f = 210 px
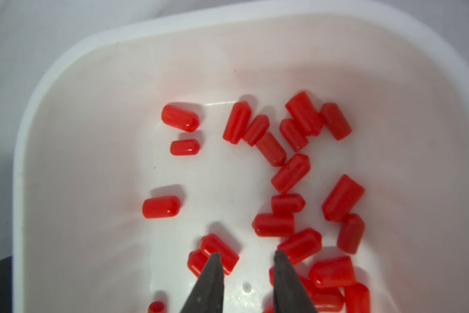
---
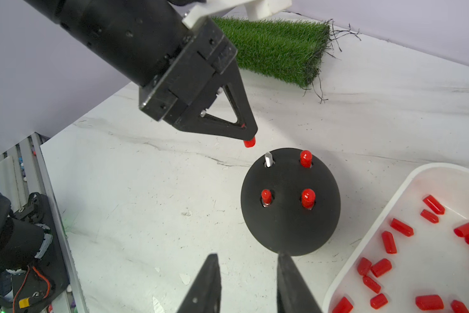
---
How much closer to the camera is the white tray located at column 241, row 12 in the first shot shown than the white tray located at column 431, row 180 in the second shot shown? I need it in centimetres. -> 19.5
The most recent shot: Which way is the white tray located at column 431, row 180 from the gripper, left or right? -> right
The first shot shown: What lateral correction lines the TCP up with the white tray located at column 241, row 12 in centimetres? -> 0.2 left
